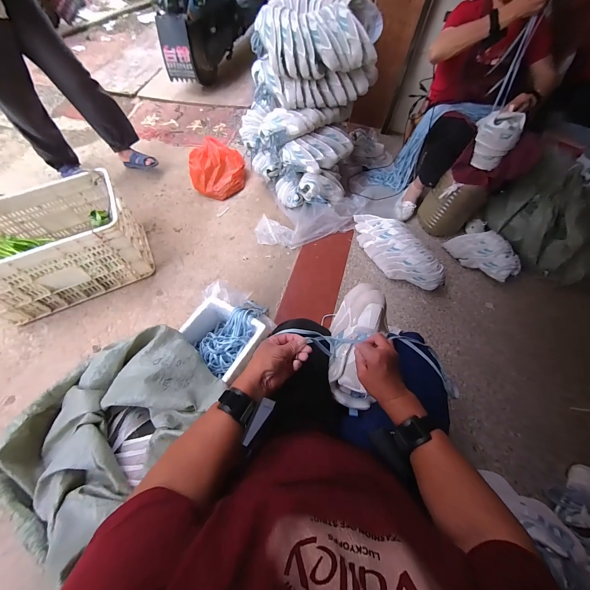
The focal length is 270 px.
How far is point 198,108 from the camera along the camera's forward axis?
1912 mm

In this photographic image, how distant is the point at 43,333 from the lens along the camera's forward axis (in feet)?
3.48

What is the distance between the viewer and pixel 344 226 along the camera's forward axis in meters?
1.25

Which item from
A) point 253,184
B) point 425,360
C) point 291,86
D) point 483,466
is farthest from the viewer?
point 253,184

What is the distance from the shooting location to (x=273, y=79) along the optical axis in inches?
42.73

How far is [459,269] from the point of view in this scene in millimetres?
1166

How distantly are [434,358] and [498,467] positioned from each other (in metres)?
0.53

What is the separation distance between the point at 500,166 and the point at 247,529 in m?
1.31

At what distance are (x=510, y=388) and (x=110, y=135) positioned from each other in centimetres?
210.0

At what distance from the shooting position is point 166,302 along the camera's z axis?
1122 millimetres

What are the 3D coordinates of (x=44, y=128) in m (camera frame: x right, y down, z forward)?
(-1.229, -0.817, 1.305)

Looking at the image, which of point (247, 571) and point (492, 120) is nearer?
point (247, 571)

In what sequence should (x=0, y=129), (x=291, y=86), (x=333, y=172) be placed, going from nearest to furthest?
(x=291, y=86), (x=333, y=172), (x=0, y=129)

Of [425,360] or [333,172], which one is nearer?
[425,360]

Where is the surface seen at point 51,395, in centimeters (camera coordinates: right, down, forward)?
(-68.2, 28.2, 74.4)

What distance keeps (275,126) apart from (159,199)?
2.486ft

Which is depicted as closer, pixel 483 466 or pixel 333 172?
pixel 483 466

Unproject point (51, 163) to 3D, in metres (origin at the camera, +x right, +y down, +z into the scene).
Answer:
(-1.308, -0.707, 1.425)

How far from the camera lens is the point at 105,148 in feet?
5.64

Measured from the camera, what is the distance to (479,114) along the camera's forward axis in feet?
3.49

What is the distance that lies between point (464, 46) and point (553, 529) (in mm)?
1386

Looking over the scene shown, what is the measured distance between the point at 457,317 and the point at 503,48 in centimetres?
104.1

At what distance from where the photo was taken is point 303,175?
1228 millimetres
